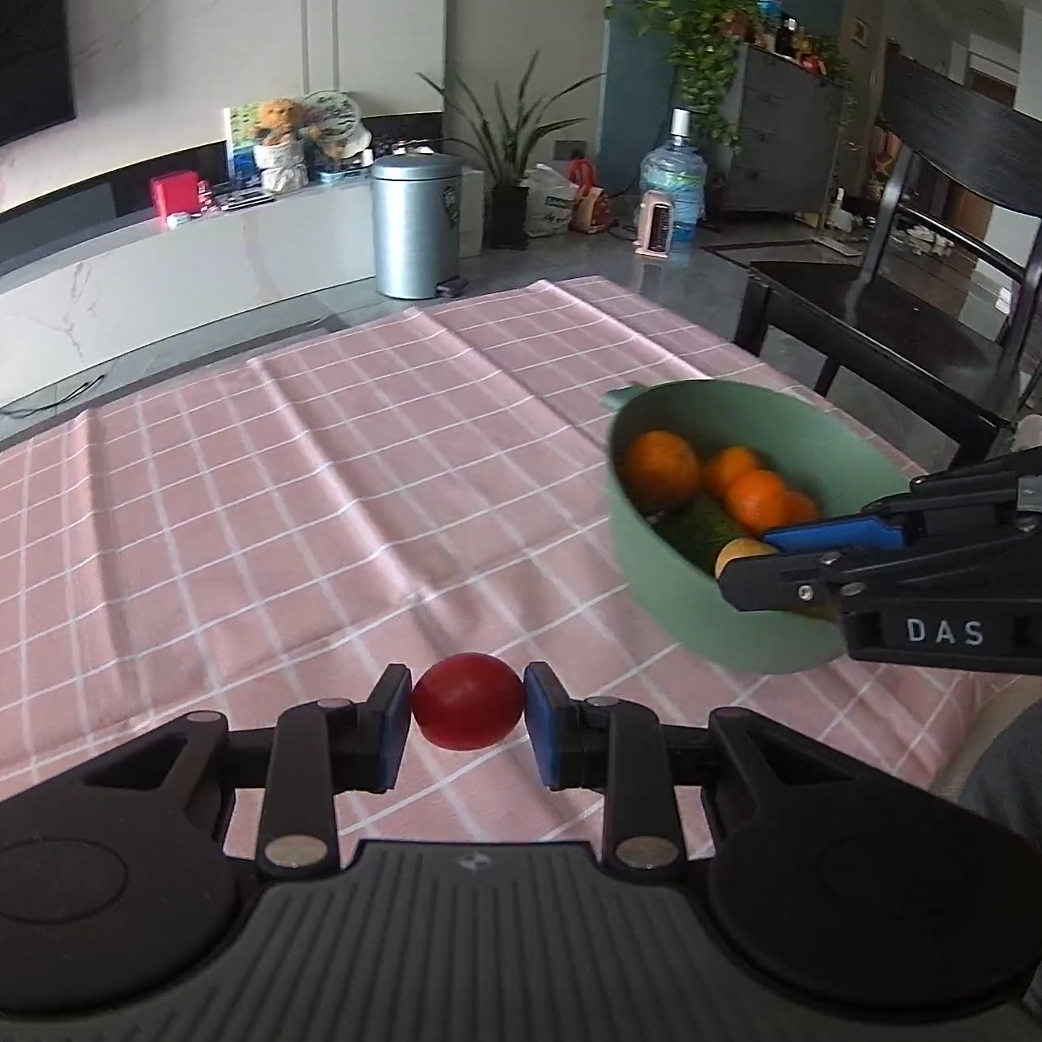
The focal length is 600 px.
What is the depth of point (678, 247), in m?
2.18
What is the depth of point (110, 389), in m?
1.29
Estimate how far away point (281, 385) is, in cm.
49.4
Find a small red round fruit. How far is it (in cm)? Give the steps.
Position in the image: (468, 700)
Edges: (419, 726), (518, 677)
Apparent size = √((518 - 419)² + (726 - 677)²) = 110 px
True size ≈ 2.8 cm
Depth = focal length · true size / apparent size = 600 · 2.8 / 110 = 15.3 cm
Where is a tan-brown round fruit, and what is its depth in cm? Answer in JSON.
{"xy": [744, 547], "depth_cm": 19.9}
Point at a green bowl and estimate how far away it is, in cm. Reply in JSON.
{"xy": [820, 458], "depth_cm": 35.2}
